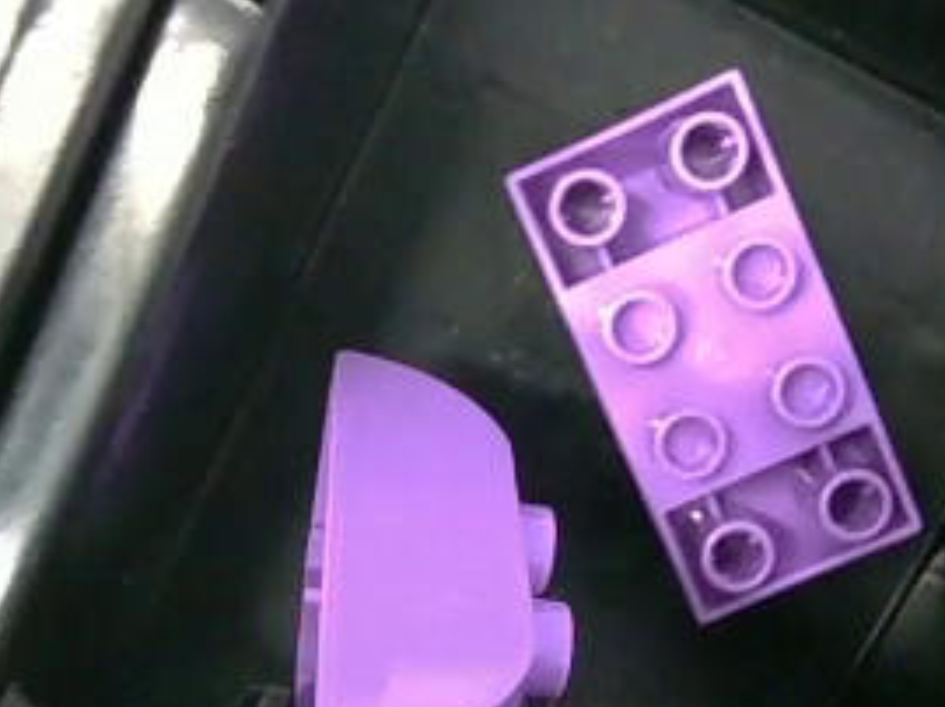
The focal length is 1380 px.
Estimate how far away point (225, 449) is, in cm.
19.8
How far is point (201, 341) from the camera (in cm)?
14.4
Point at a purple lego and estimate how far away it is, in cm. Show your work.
Pixel: (666, 225)
Endpoints: (620, 123), (814, 576)
Apparent size = √((814 − 620)² + (576 − 123)²) = 493 px
True size ≈ 6.3 cm
Depth = focal length × true size / apparent size = 1380 × 6.3 / 493 = 17.6 cm
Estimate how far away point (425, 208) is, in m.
0.19
